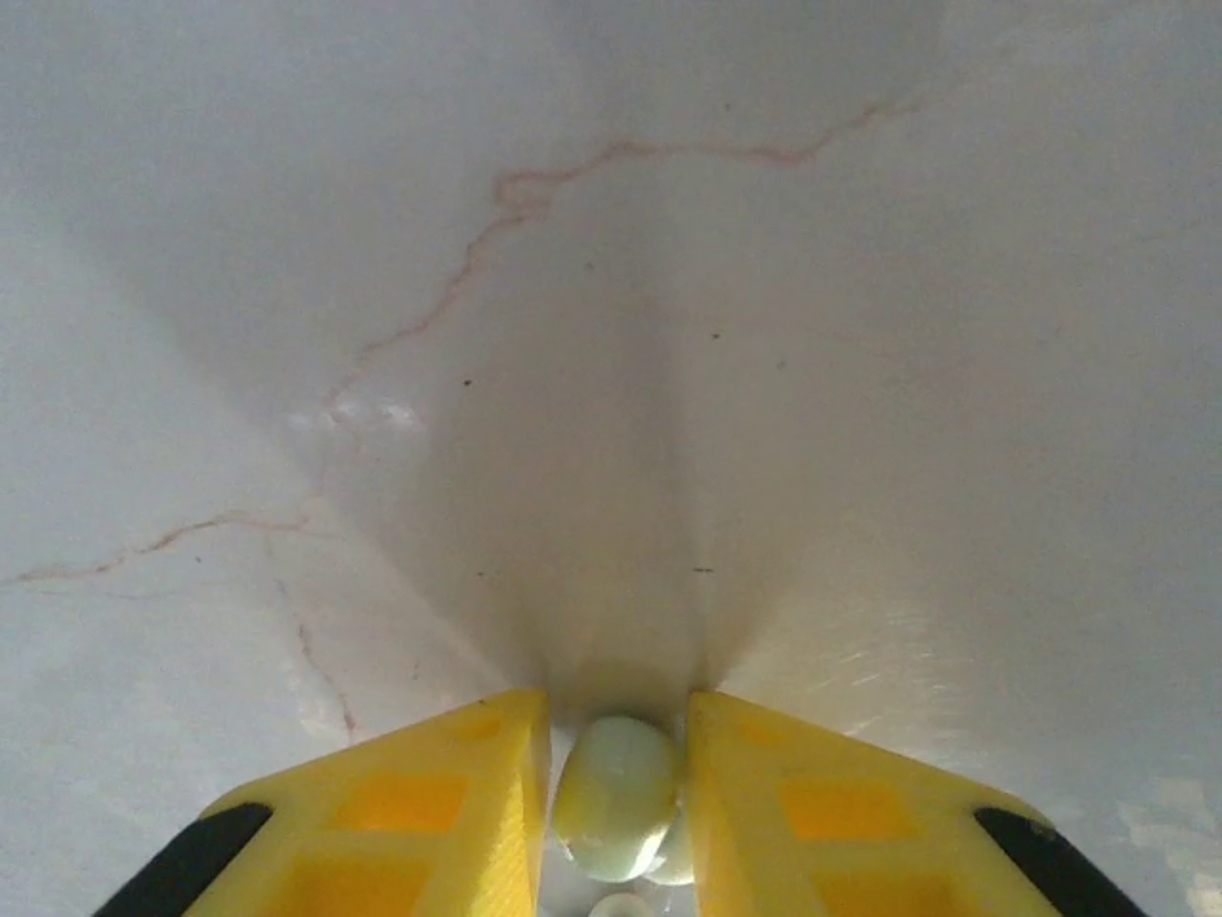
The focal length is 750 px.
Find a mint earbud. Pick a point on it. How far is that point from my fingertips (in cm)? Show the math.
Where the fingertips would meet: pixel (617, 727), depth ≈ 9.4 cm
Mint earbud: pixel (615, 791), depth ≈ 8.4 cm
Forward = object depth − fingertip depth = 8.4 − 9.4 = -1.0 cm
Right of the fingertips ≈ 0.0 cm
Down from the fingertips ≈ 0.4 cm
Distance = √(forward² + right² + down²) = √((-1.0)² + 0.0² + 0.4²) = 1.1 cm
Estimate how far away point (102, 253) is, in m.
0.065
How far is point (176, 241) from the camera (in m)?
0.064
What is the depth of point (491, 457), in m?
0.072
